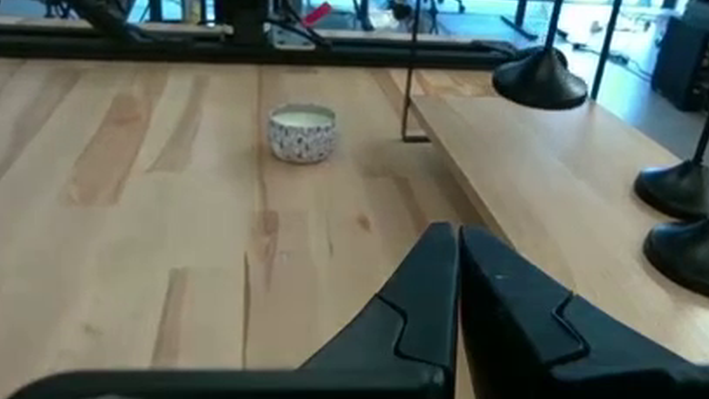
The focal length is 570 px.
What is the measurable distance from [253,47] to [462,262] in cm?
68.0

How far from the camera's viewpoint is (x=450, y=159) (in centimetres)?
42.0

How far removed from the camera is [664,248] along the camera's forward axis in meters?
0.312

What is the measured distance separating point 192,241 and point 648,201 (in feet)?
1.021

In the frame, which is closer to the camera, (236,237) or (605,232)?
(605,232)

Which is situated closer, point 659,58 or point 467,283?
point 467,283

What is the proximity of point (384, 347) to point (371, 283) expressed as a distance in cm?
30.0

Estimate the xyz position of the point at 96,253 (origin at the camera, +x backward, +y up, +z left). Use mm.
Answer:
(-374, -33, 159)

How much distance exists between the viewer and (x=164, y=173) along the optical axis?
469 millimetres

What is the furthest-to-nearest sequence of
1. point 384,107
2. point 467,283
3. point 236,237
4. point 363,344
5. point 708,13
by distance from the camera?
point 708,13, point 384,107, point 236,237, point 467,283, point 363,344

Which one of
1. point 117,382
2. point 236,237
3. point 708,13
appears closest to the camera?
point 117,382

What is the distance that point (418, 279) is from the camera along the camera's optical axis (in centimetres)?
8.1

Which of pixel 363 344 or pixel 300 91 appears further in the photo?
pixel 300 91

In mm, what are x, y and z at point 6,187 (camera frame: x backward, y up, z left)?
(-435, 10, 249)

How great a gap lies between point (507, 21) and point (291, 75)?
3.655 meters

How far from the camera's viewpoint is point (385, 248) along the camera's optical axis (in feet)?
1.297

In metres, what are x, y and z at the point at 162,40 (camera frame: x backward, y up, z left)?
(-0.707, 0.195, 0.232)

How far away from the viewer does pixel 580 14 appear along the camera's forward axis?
431.9 centimetres

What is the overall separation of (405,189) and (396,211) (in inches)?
1.45

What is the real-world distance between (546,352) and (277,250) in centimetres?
33.5

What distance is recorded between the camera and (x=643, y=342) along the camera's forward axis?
0.061m

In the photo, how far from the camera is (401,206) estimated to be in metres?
0.443

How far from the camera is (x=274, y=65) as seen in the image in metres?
0.727
